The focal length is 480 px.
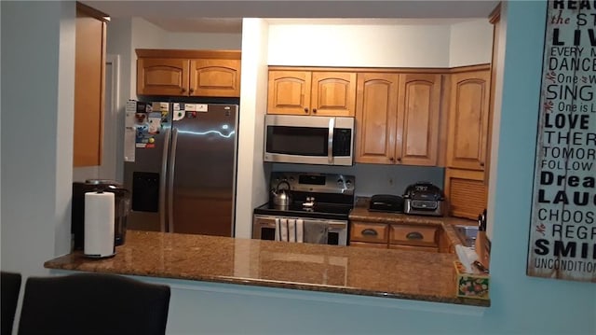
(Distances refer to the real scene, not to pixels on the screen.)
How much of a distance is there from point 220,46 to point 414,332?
335 cm

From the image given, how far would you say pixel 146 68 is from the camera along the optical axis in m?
4.17

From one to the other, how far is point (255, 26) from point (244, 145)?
936 mm

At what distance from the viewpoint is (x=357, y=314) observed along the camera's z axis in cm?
194

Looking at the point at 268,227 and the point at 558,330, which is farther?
the point at 268,227

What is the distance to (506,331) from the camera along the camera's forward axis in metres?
1.85

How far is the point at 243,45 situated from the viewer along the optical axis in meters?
3.80

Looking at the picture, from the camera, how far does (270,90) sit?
13.6ft

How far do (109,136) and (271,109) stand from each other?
144 centimetres

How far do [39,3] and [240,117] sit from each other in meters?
1.94

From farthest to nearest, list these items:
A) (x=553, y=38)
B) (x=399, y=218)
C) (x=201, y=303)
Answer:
(x=399, y=218) > (x=201, y=303) > (x=553, y=38)

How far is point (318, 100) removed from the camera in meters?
4.09

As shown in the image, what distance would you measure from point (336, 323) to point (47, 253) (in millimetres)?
1296

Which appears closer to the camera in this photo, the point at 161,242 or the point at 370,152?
the point at 161,242

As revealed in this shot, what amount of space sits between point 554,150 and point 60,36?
202 centimetres

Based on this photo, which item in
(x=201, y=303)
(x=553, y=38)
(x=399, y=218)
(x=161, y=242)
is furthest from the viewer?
(x=399, y=218)

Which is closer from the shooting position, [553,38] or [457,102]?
[553,38]

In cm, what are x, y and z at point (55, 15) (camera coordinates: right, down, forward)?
(-103, -65, 204)

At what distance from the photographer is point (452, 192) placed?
390cm

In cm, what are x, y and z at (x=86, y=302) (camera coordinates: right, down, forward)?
(-65, 41, 146)

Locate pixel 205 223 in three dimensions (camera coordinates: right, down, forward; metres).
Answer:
(-0.74, 0.44, 3.82)

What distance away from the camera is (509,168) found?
1.79 meters

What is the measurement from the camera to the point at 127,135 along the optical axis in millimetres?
3934
